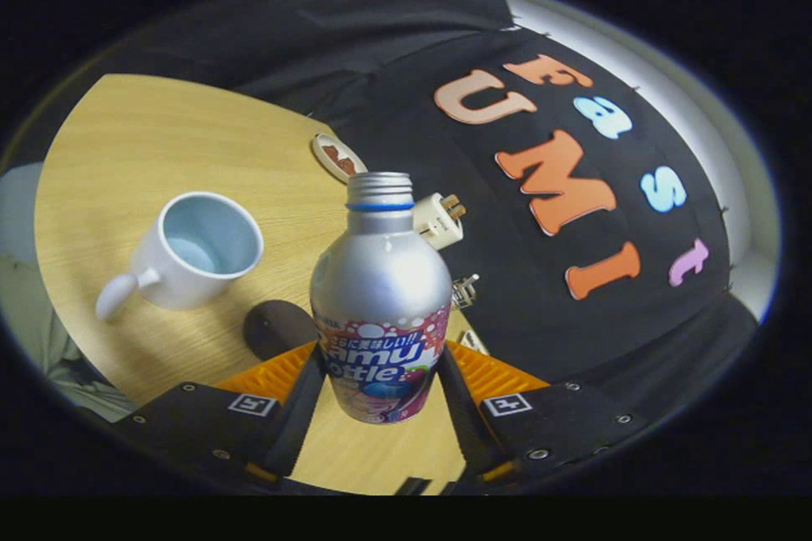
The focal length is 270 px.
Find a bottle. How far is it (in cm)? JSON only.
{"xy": [380, 307], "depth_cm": 10.2}
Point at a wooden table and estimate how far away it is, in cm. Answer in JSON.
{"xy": [168, 132], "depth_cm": 25.2}
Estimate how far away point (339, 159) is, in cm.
77.7
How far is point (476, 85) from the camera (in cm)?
81.4
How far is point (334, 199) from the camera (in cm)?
61.8
